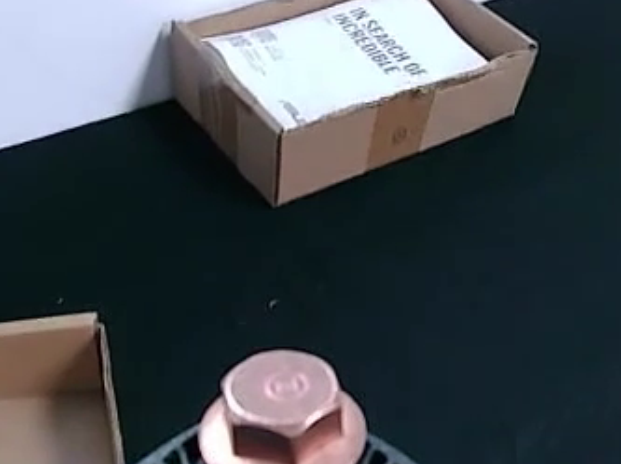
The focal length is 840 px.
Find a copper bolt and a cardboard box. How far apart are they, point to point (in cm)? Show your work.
Copper bolt: at (280, 433), depth ≈ 11.1 cm
Cardboard box: at (293, 163), depth ≈ 48.4 cm
Offset across the image ≈ 10.1 cm
Depth offset = 48.4 - 11.1 = 37.3 cm
Distance = sqrt(offset across the image^2 + depth offset^2) = sqrt(10.1^2 + 37.3^2) = 38.6 cm
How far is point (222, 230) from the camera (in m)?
0.489
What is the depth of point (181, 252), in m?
0.474
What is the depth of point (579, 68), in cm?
64.2
